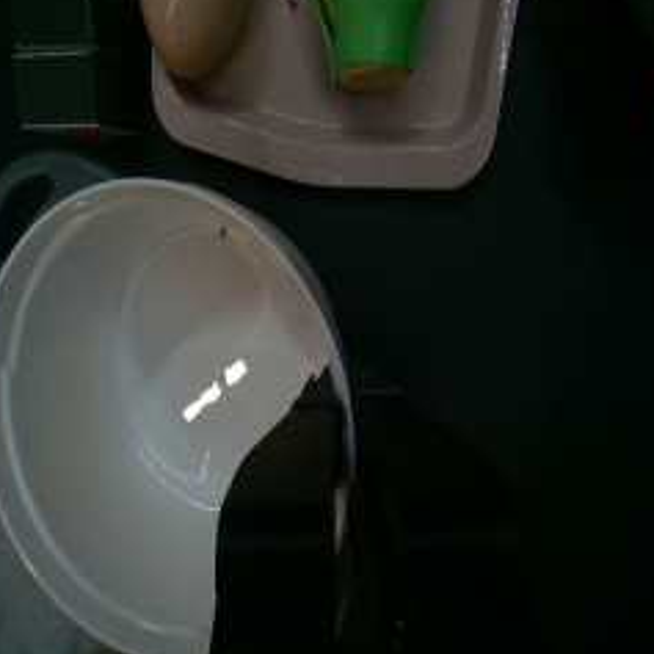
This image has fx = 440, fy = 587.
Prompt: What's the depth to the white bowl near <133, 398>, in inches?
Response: about 6.6 in

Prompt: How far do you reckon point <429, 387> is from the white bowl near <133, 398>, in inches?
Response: about 5.3 in

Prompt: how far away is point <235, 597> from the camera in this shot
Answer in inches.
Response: about 2.7 in

